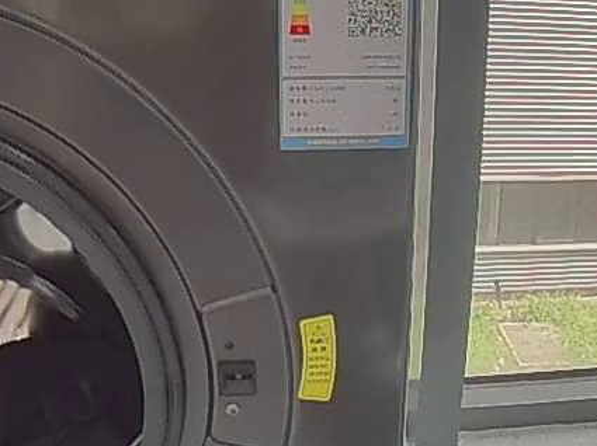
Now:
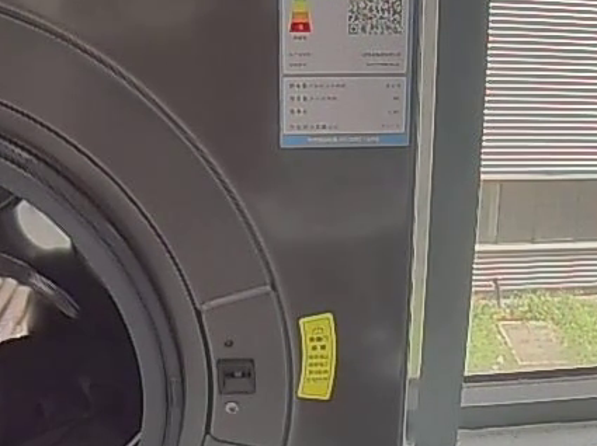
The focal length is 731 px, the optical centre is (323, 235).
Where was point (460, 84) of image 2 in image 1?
[459, 87]
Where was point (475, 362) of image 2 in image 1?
[476, 363]
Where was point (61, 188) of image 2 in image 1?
[61, 191]
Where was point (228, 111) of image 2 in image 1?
[227, 114]
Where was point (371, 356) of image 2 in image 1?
[371, 358]
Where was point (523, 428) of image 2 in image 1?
[524, 429]
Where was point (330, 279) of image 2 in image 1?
[331, 281]
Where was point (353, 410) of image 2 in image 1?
[353, 411]
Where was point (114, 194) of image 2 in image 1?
[114, 196]
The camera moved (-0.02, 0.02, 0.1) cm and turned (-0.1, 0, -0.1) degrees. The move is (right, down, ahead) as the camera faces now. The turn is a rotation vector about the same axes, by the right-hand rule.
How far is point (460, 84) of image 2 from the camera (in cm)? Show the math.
In image 1: (459, 87)
Lens distortion: small
With the camera's turn undone = (459, 87) rotated by (0.1, 0, 0.1) degrees = (459, 86)
Disparity in y = 86 - 84 = 2 px, too small to triangulate
Depth ~ 88.9 cm
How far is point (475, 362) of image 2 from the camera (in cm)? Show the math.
In image 1: (476, 363)
Lens distortion: small
With the camera's turn undone = (476, 363) rotated by (0.1, 0, 0.1) degrees = (476, 362)
Disparity in x = 476 - 475 = 1 px, too small to triangulate
Depth ~ 117.4 cm
